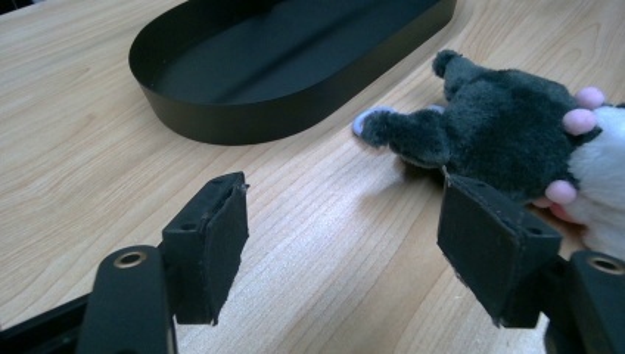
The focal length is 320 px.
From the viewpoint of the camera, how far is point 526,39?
252mm

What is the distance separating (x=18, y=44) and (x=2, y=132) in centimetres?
13.0

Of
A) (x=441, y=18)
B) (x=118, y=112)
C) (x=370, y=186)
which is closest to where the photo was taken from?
(x=370, y=186)

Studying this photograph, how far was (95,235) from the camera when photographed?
160 millimetres

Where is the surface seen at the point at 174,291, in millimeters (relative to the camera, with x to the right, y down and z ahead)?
(-31, 25, 71)

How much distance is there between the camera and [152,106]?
0.660 ft

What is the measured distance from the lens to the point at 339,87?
7.85 inches

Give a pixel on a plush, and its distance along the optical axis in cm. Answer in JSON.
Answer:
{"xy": [507, 133], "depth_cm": 13.0}

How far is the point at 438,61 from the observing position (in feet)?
0.62

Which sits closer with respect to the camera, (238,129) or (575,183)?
(575,183)

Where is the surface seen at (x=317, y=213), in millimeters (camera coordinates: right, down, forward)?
(2, 18, 163)

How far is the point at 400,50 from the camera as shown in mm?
232

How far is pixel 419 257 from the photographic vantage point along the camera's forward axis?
0.478ft

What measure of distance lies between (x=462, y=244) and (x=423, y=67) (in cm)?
18.4

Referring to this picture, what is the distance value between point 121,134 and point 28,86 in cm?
11.2

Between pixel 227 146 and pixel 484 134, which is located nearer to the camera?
pixel 484 134

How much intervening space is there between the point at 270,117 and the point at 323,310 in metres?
0.11

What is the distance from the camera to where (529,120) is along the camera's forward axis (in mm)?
129
